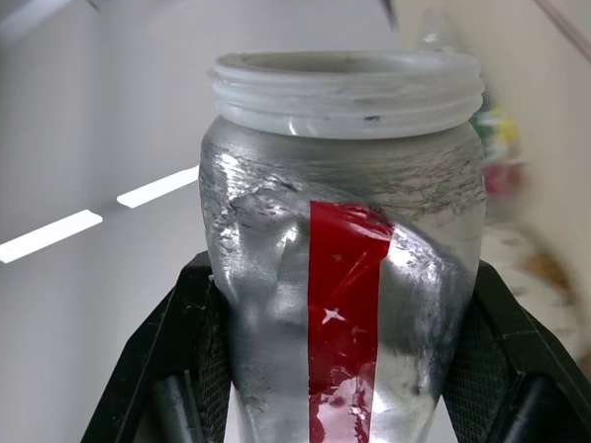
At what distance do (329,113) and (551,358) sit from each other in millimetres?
49

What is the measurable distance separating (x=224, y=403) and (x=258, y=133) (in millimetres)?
53

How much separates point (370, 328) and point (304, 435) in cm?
3.1

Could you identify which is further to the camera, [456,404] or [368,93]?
[456,404]

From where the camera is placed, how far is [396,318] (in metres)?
0.062

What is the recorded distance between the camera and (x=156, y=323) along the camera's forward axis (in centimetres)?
6.5

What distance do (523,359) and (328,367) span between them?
0.030 m

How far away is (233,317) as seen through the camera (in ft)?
0.226

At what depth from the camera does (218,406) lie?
7.2cm

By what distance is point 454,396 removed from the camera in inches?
2.98

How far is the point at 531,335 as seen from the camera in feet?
0.201

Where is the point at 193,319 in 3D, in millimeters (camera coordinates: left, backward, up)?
(17, -65, -16)

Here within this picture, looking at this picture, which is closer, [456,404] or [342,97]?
[342,97]

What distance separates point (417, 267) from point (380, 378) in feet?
0.073

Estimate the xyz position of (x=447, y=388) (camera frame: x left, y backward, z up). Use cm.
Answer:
(-3.1, -7.8, -3.4)

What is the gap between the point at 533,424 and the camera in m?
0.059

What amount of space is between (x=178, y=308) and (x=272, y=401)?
0.085ft

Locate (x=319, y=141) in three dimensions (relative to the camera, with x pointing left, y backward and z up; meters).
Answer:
(-0.003, -0.057, 0.012)

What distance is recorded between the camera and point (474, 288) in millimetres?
70

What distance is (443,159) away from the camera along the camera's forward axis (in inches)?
2.30
